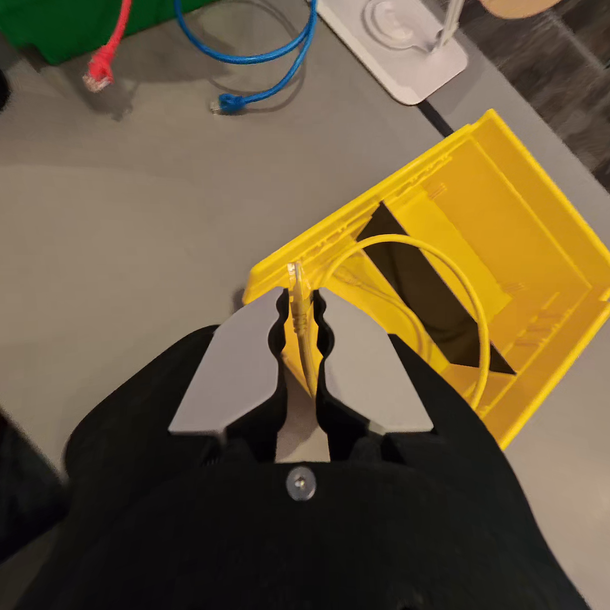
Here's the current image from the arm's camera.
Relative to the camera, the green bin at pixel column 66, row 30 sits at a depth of 25 cm.
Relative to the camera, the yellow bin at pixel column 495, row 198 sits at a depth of 28 cm.
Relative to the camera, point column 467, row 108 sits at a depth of 38 cm.
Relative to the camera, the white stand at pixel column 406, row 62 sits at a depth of 37 cm.
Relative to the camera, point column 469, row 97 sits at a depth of 38 cm.
